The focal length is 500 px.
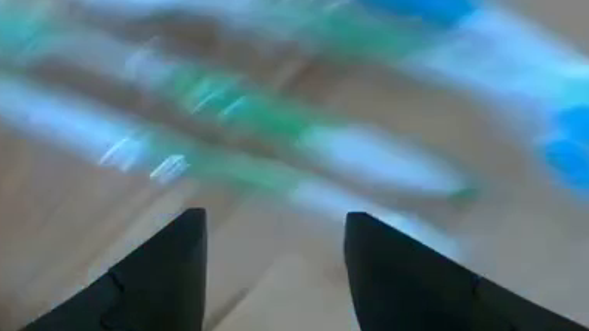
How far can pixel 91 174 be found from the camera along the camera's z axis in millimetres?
169

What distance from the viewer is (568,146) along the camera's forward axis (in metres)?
0.202

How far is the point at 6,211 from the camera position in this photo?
0.554 ft

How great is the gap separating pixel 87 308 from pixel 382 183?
0.144m

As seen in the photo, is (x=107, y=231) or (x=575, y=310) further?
(x=575, y=310)

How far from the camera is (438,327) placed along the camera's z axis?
0.068m

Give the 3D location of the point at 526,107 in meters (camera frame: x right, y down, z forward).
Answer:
(0.082, -0.021, 0.192)

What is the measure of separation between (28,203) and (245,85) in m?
0.089

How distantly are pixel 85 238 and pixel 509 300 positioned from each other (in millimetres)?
151

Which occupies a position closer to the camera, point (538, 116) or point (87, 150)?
point (87, 150)

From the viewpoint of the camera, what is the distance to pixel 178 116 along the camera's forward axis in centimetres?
16.7

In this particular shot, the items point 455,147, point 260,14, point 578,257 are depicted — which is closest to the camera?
point 260,14

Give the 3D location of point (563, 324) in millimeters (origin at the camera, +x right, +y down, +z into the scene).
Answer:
(32, 19, 66)

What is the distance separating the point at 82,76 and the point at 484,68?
13.7 cm

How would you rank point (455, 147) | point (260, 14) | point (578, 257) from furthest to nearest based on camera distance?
point (578, 257), point (455, 147), point (260, 14)

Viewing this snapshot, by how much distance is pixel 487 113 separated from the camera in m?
0.190

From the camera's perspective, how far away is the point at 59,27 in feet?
0.490

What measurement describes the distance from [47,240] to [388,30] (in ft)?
0.468

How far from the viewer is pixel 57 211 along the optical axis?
0.566 feet

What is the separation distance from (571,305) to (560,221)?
0.043m

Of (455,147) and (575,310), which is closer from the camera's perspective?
(455,147)

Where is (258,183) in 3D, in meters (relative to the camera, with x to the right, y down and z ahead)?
(-0.014, 0.006, 0.183)

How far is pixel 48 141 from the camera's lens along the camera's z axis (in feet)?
0.531
